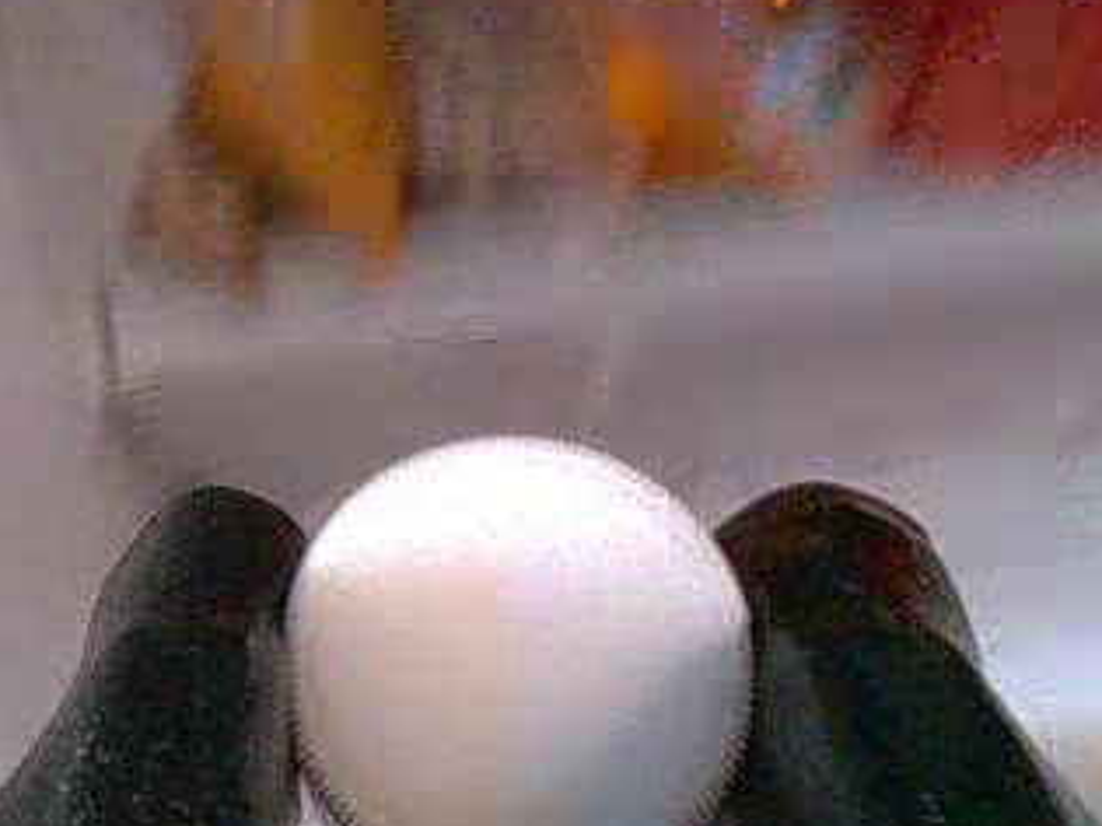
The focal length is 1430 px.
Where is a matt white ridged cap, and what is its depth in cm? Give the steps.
Pixel: (519, 624)
Edges: (295, 677), (750, 677)
Apparent span = 750 − 295 = 455 px
Actual span ≈ 2.7 cm
Depth = focal length × actual span / apparent span = 1430 × 2.7 / 455 = 8.5 cm
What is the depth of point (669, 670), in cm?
8.3
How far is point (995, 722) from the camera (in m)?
0.072
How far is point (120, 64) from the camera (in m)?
0.276
